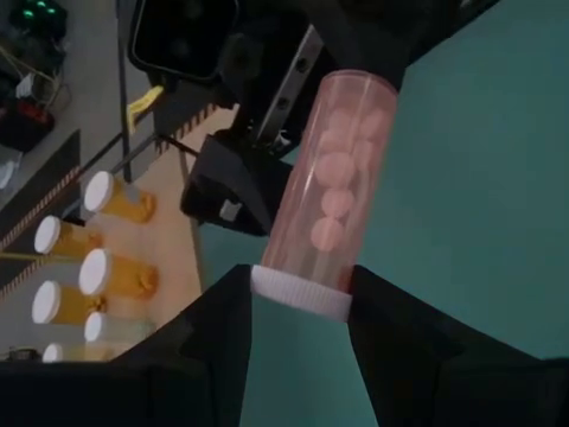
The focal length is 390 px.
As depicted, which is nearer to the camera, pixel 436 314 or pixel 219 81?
pixel 436 314

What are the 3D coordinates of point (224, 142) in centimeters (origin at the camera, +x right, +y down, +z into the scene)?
(-2.9, -3.3, 18.1)

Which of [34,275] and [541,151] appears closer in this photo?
[541,151]

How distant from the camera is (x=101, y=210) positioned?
39.9 centimetres

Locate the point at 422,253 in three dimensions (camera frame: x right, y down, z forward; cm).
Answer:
(14.1, 4.1, 40.2)

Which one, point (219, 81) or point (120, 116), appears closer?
point (219, 81)

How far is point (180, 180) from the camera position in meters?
0.428

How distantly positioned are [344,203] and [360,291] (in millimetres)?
21

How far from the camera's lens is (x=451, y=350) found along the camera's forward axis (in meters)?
0.062

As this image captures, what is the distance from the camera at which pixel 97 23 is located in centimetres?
351.2

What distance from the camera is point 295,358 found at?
447 millimetres

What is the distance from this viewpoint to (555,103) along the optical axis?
1.231 feet

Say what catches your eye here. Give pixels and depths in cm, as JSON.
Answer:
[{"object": "pink bottle", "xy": [330, 195], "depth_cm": 9.5}]

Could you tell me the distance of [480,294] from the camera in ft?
1.184

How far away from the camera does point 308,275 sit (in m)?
0.091

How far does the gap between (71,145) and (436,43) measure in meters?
3.215

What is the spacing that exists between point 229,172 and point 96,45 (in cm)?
390.1

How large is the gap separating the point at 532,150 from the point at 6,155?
461.6cm
